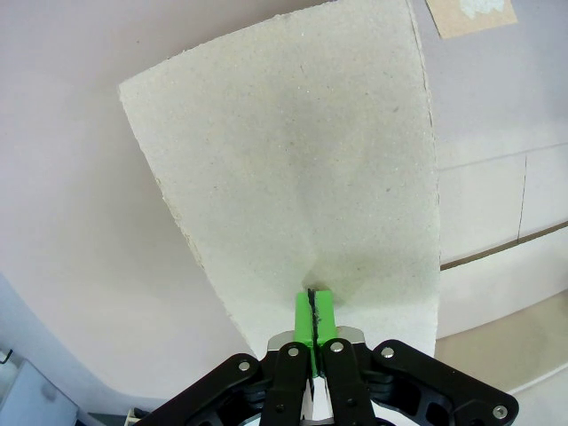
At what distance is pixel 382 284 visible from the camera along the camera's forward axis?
144 millimetres

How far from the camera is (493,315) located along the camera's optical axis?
30.4cm

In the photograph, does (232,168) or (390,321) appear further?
(390,321)

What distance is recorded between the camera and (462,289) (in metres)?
0.280

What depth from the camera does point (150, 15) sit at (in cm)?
16.6

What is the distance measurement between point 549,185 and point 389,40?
0.800 ft

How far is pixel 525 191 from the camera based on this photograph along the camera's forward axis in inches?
8.73

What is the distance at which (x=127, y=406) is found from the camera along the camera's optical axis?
2.539 m

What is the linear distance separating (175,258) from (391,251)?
20.0cm

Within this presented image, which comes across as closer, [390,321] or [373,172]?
[373,172]

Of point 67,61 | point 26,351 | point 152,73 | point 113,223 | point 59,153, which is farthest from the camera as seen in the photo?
point 26,351

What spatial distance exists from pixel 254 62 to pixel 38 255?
336mm

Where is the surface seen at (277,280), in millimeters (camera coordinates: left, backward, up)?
(2, -150, -30)

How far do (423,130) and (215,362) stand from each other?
35.8cm

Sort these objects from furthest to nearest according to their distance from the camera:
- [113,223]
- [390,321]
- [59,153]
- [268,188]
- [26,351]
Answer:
[26,351] > [113,223] > [59,153] > [390,321] > [268,188]

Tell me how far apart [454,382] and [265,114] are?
10.8 cm

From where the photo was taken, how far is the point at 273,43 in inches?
3.70

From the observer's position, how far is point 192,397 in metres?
0.083

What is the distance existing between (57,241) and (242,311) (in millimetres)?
235

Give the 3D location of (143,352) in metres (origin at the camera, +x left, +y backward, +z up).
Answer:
(0.180, -0.366, -0.176)

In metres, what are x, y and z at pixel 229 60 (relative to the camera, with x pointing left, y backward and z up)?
(0.018, -0.099, 0.053)

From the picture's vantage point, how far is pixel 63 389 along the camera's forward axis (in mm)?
2563

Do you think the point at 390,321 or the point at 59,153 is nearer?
the point at 390,321
